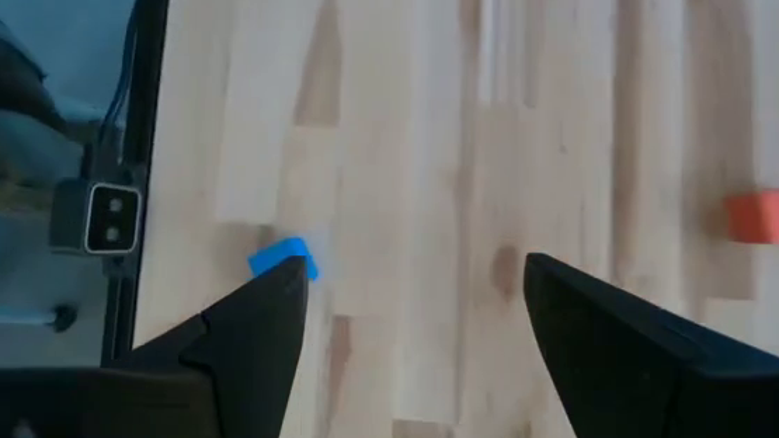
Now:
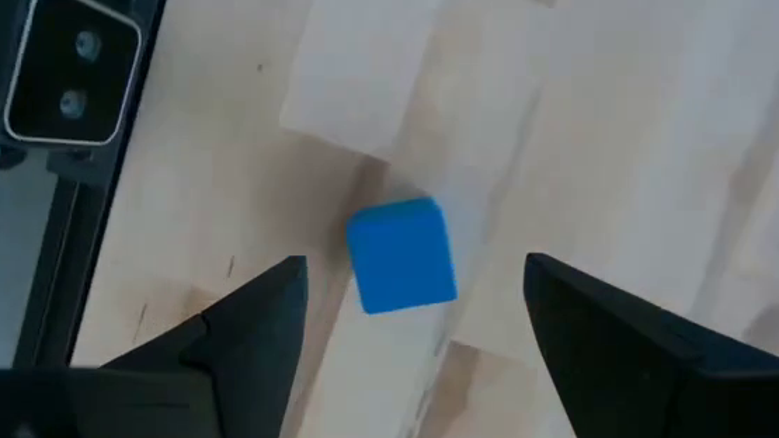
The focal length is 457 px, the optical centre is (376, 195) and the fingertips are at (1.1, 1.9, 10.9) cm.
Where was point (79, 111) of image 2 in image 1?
[115, 237]
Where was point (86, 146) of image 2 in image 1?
[122, 253]
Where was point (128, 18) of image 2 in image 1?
[132, 188]
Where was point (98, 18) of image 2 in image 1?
[119, 192]
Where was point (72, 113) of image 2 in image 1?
[112, 238]
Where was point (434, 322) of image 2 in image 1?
[321, 305]
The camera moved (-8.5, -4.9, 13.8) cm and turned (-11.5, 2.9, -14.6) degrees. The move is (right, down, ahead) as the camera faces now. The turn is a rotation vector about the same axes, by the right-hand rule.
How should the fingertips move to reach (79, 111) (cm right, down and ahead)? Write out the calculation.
Match in image 1: (115, 237)
Lens distortion: small
With the camera's turn undone = (115, 237) rotated by (11.5, -2.9, 14.6) degrees = (88, 72)
Disparity in y = 72 - 111 = -39 px
Pixels from centre = 72 - 195 = -123 px
Depth = (focal length · move down - pixels from centre · move ahead) / disparity = (457 · (-4.9) - (-123) · 13.8) / (-39) = (-2239.3 - (-1697.4)) / (-39) = -541.9 / (-39) = 13.9 cm
Right of the camera = (x - centre x) · depth / focal length = (79 - 376) · 13.9 / 457 = -9.0 cm
Down from the camera = (y - centre y) · depth / focal length = (111 - 195) · 13.9 / 457 = -2.6 cm
Offset = (right, down, depth) - fingertips = (-9.0, -2.6, 13.9) - (1.1, 1.9, 10.9) = (-10.1, -4.5, 3.0) cm
Between the fingers? no
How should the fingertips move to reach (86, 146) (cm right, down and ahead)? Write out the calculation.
Match in image 1: (122, 253)
Lens distortion: small
With the camera's turn undone = (122, 253) rotated by (11.5, -2.9, 14.6) degrees = (94, 91)
Disparity in y = 91 - 146 = -55 px
Pixels from centre = 91 - 195 = -104 px
Depth = (focal length · move down - pixels from centre · move ahead) / disparity = (457 · (-4.9) - (-104) · 13.8) / (-55) = (-2239.3 - (-1435.2)) / (-55) = -804.1 / (-55) = 14.6 cm
Right of the camera = (x - centre x) · depth / focal length = (86 - 376) · 14.6 / 457 = -9.3 cm
Down from the camera = (y - centre y) · depth / focal length = (146 - 195) · 14.6 / 457 = -1.6 cm
Offset = (right, down, depth) - fingertips = (-9.3, -1.6, 14.6) - (1.1, 1.9, 10.9) = (-10.4, -3.5, 3.7) cm
Between the fingers? no
